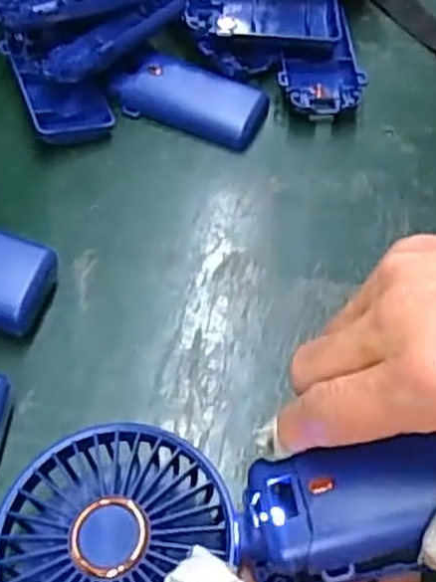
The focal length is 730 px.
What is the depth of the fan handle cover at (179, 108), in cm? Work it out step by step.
Opposite edges: (116, 75), (262, 126)
Actual span ≈ 9.0 cm
Apparent span = √((262 - 116)² + (126 - 75)²) = 155 px
Distance = focal length × actual span / apparent span = 730 × 9.0 / 155 = 42.4 cm
